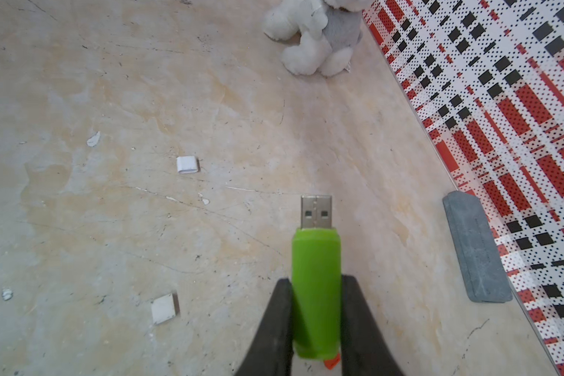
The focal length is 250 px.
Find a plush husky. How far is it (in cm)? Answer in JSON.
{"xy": [325, 7], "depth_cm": 36.4}
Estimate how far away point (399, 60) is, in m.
0.644
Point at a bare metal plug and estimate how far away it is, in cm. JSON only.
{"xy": [315, 212], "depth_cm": 9.7}
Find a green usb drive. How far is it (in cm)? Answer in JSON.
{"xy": [315, 261], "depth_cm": 8.9}
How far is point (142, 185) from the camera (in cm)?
24.8
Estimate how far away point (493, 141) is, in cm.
49.1
